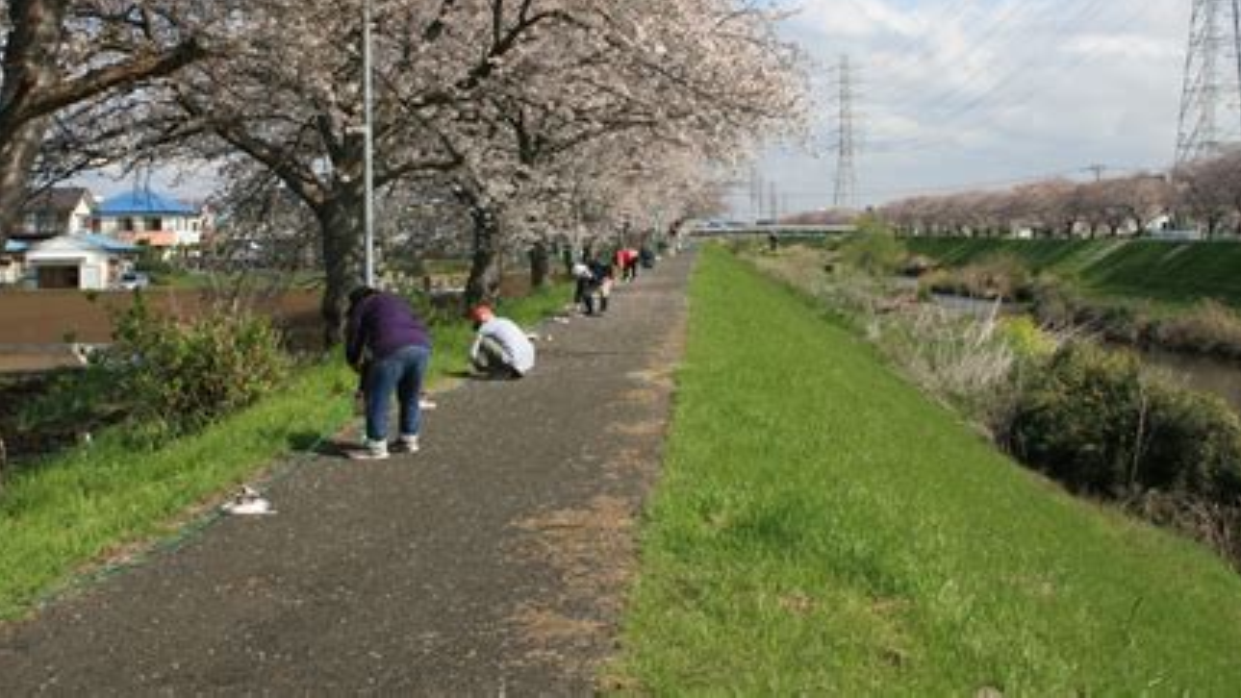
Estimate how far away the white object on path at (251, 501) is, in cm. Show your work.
Endpoints: (221, 508), (273, 508)
Real size ≈ 35.1 cm
Apparent size = 273 - 221 = 52 px
Focal length ≈ 1200 px
Depth = focal length · real size / apparent size = 1200 · 35.1 / 52 = 810.0 cm
